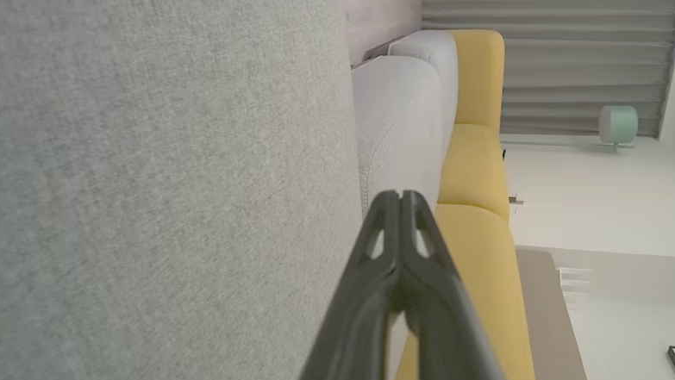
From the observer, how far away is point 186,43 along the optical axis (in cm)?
16.6

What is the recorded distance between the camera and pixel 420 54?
5.404ft

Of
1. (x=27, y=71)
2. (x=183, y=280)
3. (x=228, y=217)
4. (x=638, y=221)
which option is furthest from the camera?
(x=638, y=221)

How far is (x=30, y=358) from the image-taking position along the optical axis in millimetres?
123

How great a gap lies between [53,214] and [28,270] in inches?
0.60

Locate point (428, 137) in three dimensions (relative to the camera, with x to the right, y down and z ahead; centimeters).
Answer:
(24.7, -14.2, 111.1)

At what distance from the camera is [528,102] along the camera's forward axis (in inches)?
133.58

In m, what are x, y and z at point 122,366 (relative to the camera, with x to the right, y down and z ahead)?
(-0.071, 0.059, 0.151)

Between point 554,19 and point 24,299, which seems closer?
point 24,299

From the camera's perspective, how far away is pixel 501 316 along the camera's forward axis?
1.111 m

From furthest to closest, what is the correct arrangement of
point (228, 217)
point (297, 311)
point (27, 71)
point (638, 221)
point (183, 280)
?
point (638, 221) → point (297, 311) → point (228, 217) → point (183, 280) → point (27, 71)

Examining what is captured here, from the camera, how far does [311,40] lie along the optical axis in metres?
0.282

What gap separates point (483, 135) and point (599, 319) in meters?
1.208

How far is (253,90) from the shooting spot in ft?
0.694

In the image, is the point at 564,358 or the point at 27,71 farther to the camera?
the point at 564,358

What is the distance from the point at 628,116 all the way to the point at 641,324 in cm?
166.0

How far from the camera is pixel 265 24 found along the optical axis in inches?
8.68

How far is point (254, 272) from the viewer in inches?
8.76

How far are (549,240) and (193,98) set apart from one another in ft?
6.899

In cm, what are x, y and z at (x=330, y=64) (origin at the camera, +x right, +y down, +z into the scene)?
(-0.5, -9.7, 32.4)

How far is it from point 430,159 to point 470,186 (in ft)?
2.480

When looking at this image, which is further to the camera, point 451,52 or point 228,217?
point 451,52

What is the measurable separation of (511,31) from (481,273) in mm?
2666
